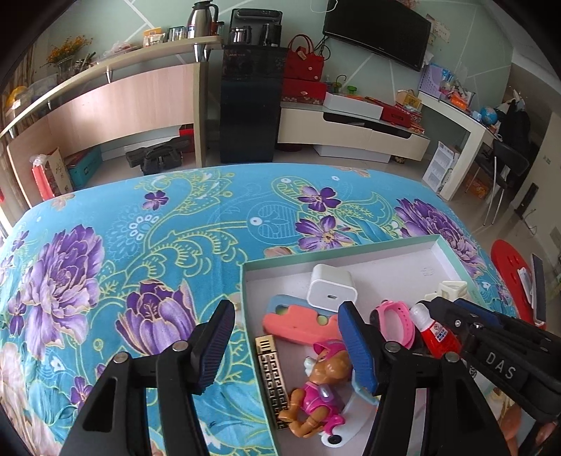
Question: Quick one: depth of the spot at <234, 76>?
Options: 102.8 inches | 57.0 inches | 31.6 inches
Answer: 31.6 inches

Question: Estimate how far the spot at <225, 159> lies from the spot at <234, 76> in the physical scene.
Options: 6.2 inches | 19.5 inches | 11.0 inches
Answer: 19.5 inches

Question: For my depth test, please say which of the spot at <416, 216> and the spot at <225, 159> is the farther object.
Options: the spot at <225, 159> | the spot at <416, 216>
Answer: the spot at <225, 159>

